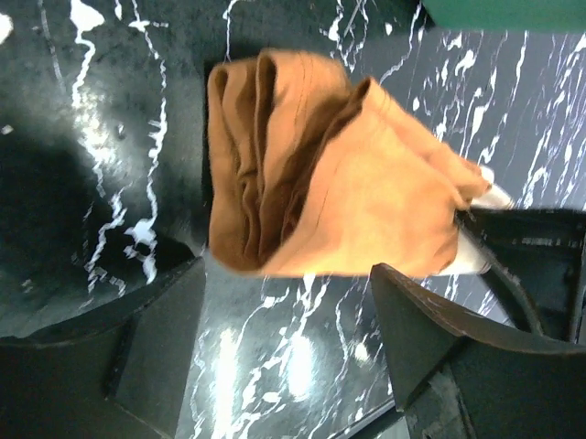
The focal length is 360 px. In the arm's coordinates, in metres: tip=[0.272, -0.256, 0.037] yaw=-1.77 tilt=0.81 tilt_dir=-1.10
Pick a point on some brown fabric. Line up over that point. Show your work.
Brown fabric: at (286, 209)
Where the gripper would land: (289, 269)
Error right in the image ~ 0.001 m
Error up in the image ~ 0.024 m
Image right, in the arm's axes = (cos(yaw), sin(yaw)) = (cos(-1.77), sin(-1.77)) = (-0.198, -0.980)
Image up, in the arm's axes = (-sin(yaw), cos(yaw)) = (0.980, -0.198)
Move = error right * image right + error up * image up = 0.001 * (-0.198, -0.980) + 0.024 * (0.980, -0.198) = (0.023, -0.006) m
Target = tip + move = (0.272, -0.256) + (0.023, -0.006) = (0.295, -0.262) m
Distance to move = sqrt(0.023**2 + (-0.006)**2) = 0.024 m
Lined up before moving (within 0.02 m)? 0.024 >= 0.02, so no
